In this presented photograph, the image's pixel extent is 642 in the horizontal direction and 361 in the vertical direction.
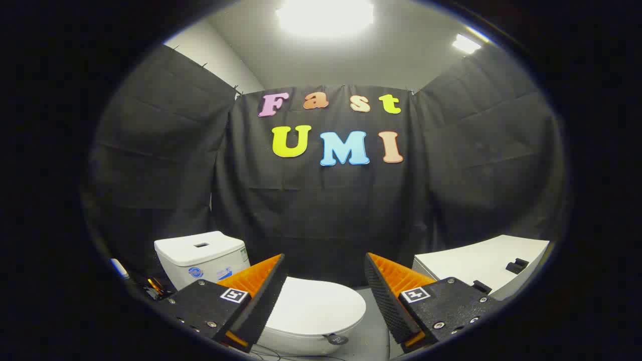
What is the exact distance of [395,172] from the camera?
113.7 centimetres

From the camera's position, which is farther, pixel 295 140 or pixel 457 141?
pixel 295 140

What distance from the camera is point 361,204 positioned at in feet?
3.71

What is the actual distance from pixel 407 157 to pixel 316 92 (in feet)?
3.25

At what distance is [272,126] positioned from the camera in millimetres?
1178

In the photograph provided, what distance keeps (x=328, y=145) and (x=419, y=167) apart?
2.292ft

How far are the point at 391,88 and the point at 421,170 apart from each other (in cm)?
94.9

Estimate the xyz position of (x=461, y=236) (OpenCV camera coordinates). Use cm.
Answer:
(83.5, 35.4, 73.2)

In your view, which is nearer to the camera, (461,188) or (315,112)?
(461,188)

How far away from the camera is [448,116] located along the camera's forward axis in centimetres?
86.0

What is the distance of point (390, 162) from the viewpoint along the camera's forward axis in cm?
114.7

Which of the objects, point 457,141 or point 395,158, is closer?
point 457,141

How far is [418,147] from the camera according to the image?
109.2cm

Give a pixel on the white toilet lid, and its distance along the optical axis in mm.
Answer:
(316, 306), 372 mm

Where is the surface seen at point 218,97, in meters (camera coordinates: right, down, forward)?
(-0.979, -0.925, 1.007)

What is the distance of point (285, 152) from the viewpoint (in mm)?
1156

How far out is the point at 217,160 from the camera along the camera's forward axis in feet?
3.57

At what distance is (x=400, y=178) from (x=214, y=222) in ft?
4.85
